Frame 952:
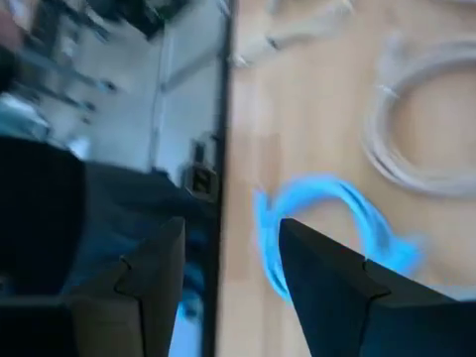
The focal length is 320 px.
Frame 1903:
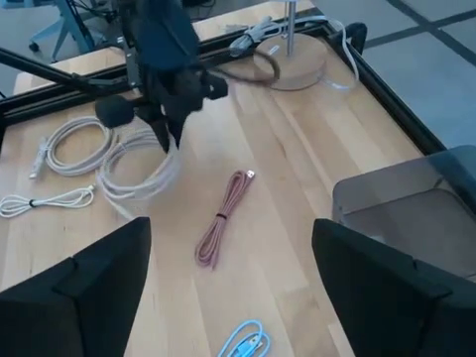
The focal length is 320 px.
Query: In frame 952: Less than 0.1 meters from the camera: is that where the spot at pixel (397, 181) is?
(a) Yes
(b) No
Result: b
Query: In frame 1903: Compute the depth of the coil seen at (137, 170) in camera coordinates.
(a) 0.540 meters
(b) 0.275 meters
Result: a
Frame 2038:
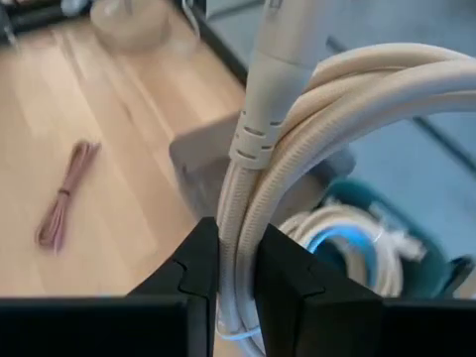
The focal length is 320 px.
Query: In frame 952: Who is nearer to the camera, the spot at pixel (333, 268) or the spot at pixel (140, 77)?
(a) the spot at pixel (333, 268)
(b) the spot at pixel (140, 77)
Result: a
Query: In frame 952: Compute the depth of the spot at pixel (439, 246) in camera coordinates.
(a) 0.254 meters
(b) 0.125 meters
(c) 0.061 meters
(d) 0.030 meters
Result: a
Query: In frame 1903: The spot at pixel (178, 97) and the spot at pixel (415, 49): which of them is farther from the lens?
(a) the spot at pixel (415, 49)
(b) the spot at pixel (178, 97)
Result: a
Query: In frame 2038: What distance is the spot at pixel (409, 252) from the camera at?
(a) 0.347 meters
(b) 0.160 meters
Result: a
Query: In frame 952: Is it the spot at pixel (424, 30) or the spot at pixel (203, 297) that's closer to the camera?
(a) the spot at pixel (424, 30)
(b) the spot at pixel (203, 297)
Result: a
